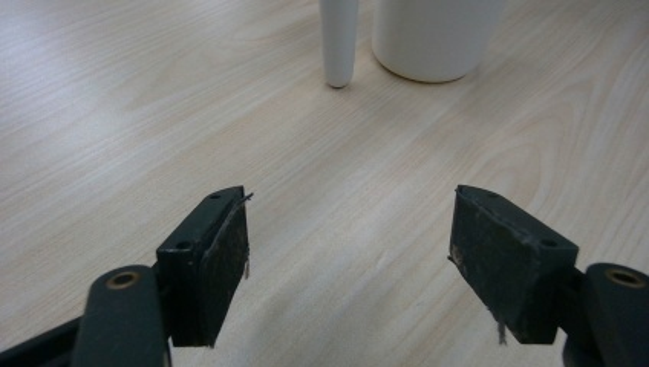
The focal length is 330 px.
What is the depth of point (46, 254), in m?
0.136
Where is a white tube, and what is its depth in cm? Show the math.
Position in the image: (334, 38)
Endpoints: (323, 44), (354, 44)
Span in pixels = 354 - 323 = 31 px
Physical span: about 1.6 cm
Depth = focal length * physical span / span in pixels = 330 * 1.6 / 31 = 17.0 cm
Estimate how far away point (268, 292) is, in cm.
12.7
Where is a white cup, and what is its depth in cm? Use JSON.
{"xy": [430, 34], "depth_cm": 17.8}
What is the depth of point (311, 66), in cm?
21.5
